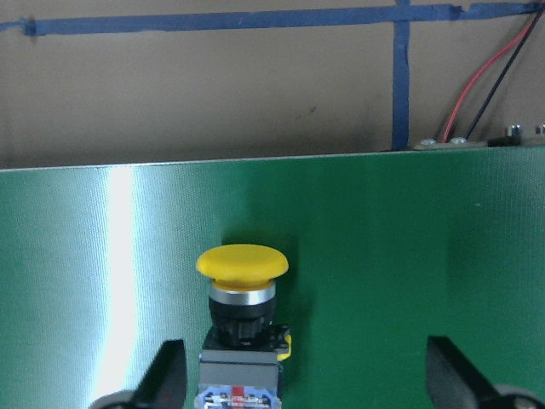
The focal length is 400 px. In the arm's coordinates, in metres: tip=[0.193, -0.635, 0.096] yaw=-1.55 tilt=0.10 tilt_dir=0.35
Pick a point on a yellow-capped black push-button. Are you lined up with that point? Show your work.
Yellow-capped black push-button: pixel (242, 299)
Going straight down, the gripper lands at: (301, 322)
Error right in the image ≈ -0.025 m
Error up in the image ≈ 0.019 m
Image right, in the arm's axes = (cos(yaw), sin(yaw)) = (cos(-1.55), sin(-1.55)) = (0.021, -1.000)
Image up, in the arm's axes = (-sin(yaw), cos(yaw)) = (1.000, 0.021)
Move = error right × image right + error up × image up = -0.025 × (0.021, -1.000) + 0.019 × (1.000, 0.021) = (0.018, 0.025) m
Target = tip + move = (0.193, -0.635) + (0.018, 0.025) = (0.211, -0.610) m
Distance to move = √(0.018² + 0.025²) = 0.031 m
Lined up (within 0.02 m)? 0.031 ≥ 0.02, so no
